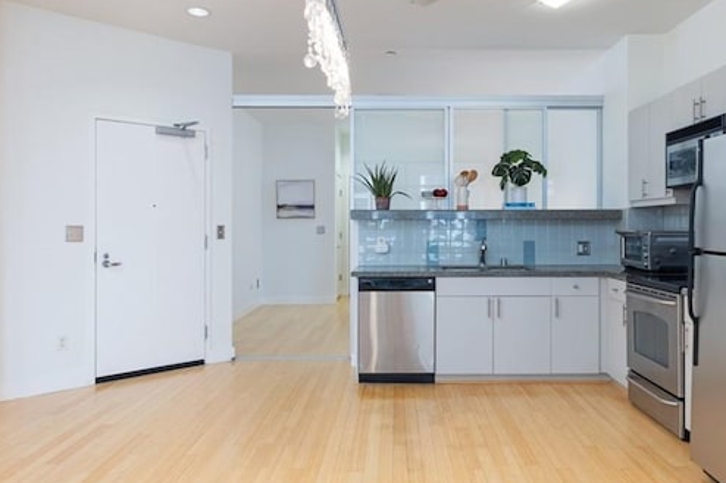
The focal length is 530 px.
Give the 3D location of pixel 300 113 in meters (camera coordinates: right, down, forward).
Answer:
(-0.88, -1.83, 7.55)

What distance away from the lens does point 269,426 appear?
328 cm

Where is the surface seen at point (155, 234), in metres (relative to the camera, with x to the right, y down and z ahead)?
(-1.71, -0.06, 4.46)

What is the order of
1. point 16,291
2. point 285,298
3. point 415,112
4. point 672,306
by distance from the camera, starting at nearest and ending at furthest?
point 672,306 < point 16,291 < point 415,112 < point 285,298

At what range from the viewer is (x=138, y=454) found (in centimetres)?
293

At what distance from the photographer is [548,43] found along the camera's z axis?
4.31 metres

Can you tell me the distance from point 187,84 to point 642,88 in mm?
3767

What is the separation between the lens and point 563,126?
4593 mm

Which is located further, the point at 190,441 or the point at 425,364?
the point at 425,364

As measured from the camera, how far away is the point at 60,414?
3.55 m

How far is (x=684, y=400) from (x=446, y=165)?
101 inches

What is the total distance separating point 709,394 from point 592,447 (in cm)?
75

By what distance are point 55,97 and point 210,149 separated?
1199 millimetres

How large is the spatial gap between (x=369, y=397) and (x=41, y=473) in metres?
1.96

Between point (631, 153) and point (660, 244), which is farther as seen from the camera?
point (631, 153)

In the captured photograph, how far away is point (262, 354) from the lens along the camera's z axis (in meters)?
5.10

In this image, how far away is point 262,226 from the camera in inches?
320

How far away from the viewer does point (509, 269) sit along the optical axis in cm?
422

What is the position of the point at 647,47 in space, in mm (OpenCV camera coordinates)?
(2273, -1550, 4048)

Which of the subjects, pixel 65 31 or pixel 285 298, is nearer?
pixel 65 31

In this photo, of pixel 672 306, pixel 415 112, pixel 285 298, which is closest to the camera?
pixel 672 306

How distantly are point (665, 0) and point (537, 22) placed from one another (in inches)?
34.1

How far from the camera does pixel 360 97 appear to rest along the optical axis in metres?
4.61
